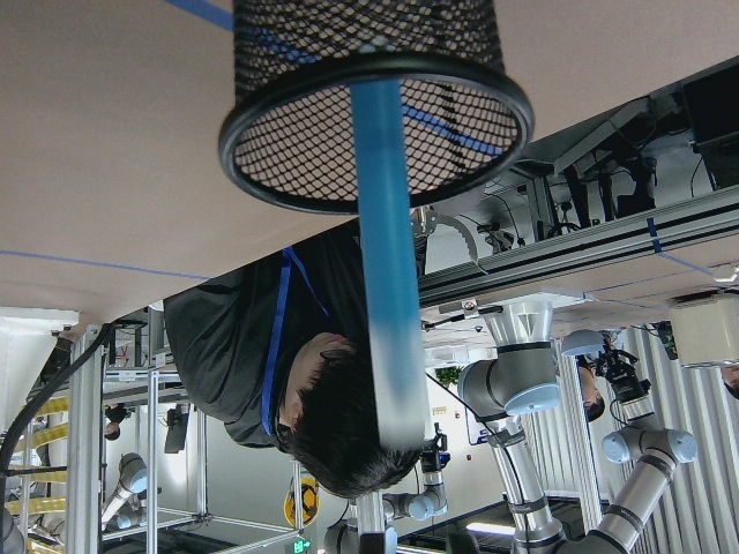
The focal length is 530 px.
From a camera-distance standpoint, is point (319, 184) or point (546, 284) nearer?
point (319, 184)

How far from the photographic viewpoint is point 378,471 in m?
0.772

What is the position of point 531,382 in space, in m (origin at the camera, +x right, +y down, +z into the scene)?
(0.345, 0.229, 1.134)

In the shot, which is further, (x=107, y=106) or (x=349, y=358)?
(x=349, y=358)

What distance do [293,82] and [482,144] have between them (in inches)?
3.18

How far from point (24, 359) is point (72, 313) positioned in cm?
13.2

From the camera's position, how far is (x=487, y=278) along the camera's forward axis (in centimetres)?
105.2

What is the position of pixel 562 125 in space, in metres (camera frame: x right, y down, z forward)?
(0.128, -0.100, 0.354)

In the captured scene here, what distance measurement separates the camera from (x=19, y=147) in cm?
31.8

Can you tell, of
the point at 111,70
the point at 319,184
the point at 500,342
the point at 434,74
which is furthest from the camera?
the point at 500,342

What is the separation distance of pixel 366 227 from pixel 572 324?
176.4 cm

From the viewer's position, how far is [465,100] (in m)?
0.178

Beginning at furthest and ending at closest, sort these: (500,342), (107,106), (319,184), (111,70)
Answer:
(500,342) → (107,106) → (111,70) → (319,184)

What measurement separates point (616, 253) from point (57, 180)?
81.4cm

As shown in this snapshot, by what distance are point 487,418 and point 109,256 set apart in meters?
0.925

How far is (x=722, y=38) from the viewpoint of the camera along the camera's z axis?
0.275 metres

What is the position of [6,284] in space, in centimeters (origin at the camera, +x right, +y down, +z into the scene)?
(-42.2, 1.1, 61.6)

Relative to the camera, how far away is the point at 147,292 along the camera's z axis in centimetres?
71.4

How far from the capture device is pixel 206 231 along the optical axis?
1.627 ft

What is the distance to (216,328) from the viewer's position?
85.2 centimetres

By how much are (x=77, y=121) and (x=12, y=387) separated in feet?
2.246

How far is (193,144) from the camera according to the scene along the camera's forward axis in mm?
336
